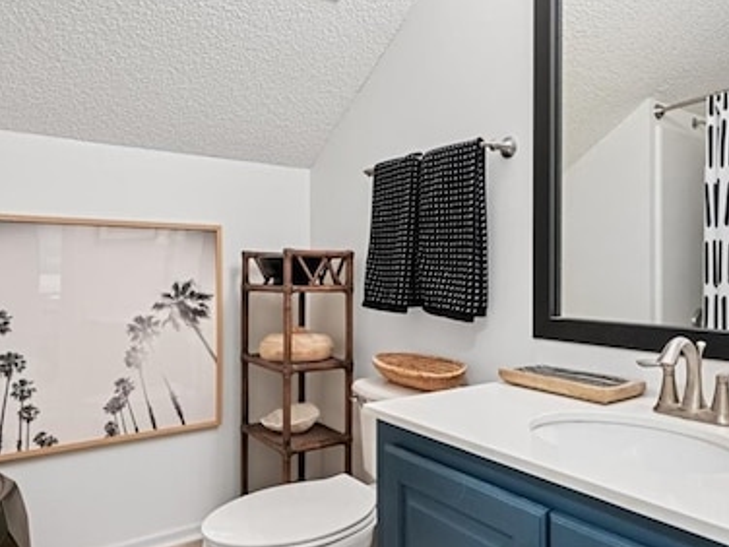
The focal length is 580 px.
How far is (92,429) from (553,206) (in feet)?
5.84

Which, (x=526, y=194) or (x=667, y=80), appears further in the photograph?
(x=526, y=194)

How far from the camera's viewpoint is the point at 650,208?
4.59 feet

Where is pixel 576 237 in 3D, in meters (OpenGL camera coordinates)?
(0.56, 0.09, -1.53)

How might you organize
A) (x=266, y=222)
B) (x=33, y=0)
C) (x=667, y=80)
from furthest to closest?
1. (x=266, y=222)
2. (x=33, y=0)
3. (x=667, y=80)

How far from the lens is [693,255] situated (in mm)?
1298

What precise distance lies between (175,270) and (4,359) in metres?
0.66

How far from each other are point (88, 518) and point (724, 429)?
2.09 metres

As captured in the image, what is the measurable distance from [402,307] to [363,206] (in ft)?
1.87

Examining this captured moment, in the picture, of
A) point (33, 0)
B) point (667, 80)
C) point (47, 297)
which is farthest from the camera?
point (47, 297)

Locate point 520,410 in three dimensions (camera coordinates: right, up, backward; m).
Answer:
(0.34, -0.29, -1.24)

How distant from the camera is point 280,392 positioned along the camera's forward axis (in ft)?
8.52

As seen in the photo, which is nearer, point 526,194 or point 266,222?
point 526,194

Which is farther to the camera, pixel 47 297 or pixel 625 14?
pixel 47 297

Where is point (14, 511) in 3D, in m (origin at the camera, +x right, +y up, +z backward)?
(-0.98, -0.67, -1.60)

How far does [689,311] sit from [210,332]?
5.72ft

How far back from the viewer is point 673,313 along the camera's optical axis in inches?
51.8

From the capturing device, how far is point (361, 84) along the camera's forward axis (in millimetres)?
2265

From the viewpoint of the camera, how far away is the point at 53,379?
6.69 ft

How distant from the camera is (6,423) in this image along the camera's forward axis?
1.95 metres

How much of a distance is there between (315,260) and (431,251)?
2.07ft

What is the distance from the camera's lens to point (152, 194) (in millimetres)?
2248

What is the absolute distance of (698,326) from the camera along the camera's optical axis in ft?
4.17
